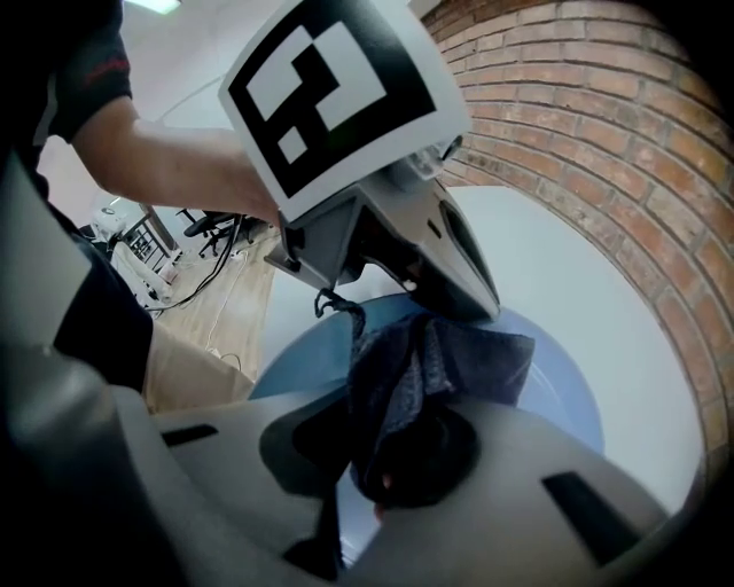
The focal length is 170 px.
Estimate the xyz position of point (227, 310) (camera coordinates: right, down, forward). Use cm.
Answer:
(-121.9, 15.3, 119.3)

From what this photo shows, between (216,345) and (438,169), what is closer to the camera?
(438,169)

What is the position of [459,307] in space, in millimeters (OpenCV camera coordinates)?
(52, 10, 97)

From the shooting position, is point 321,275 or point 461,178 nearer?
point 321,275

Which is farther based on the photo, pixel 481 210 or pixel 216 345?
pixel 216 345

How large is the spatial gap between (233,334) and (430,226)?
1.478 m

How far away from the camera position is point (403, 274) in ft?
0.302

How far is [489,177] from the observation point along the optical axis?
44.9cm

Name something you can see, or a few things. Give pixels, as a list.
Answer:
- cloth (429, 361)

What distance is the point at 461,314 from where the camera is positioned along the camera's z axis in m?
0.111

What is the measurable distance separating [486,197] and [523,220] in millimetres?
110

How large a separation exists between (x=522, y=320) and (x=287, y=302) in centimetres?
22.9

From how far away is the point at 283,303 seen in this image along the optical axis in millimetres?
188

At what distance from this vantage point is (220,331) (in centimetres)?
107.4

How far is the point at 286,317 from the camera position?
17.6cm

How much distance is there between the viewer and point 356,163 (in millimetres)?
38

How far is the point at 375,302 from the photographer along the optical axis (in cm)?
13.0

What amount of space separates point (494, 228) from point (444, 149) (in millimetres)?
252
